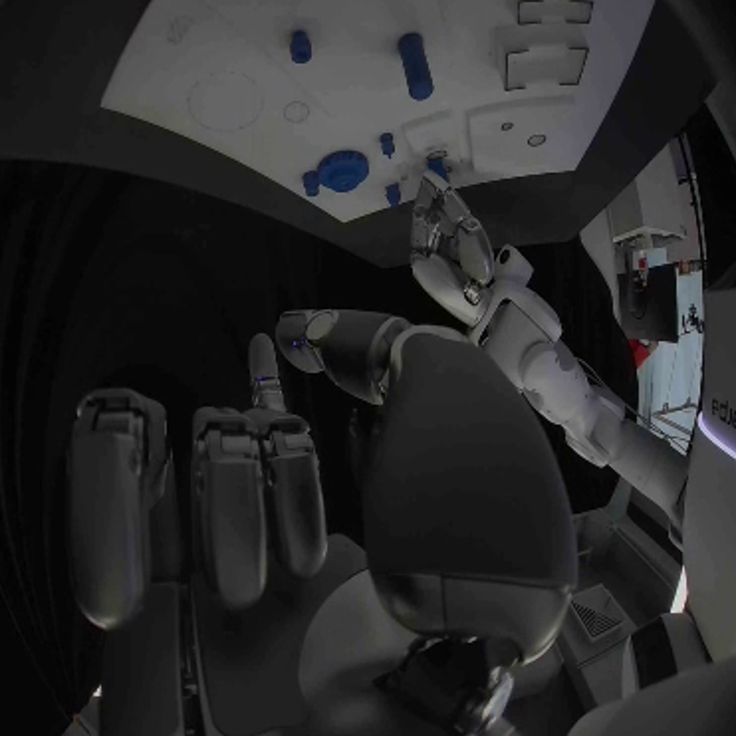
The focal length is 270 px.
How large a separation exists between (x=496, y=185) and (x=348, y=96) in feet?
0.940

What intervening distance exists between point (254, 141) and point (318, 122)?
0.213ft

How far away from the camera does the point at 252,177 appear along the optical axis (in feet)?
0.879

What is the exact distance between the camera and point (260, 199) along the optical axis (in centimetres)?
31.8

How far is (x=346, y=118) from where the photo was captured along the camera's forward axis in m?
0.211

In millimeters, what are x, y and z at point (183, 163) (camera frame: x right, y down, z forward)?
(-184, -176, 202)

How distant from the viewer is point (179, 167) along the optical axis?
20.5cm

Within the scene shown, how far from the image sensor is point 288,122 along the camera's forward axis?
0.200 metres

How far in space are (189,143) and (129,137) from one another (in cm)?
5.8

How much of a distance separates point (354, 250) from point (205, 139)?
1.548ft

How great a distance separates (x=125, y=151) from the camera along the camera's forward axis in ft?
0.493

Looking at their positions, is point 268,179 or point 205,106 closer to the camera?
point 205,106

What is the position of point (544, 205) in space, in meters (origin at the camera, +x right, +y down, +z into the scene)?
(0.339, -0.243, 0.416)

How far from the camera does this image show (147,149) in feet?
0.534

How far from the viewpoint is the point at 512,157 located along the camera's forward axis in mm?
276

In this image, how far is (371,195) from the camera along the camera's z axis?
0.372 metres

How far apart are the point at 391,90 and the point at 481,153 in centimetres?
14.6

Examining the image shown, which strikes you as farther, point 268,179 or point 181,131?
point 268,179

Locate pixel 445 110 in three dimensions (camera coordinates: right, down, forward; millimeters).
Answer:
(82, -199, 211)

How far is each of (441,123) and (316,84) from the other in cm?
13.2
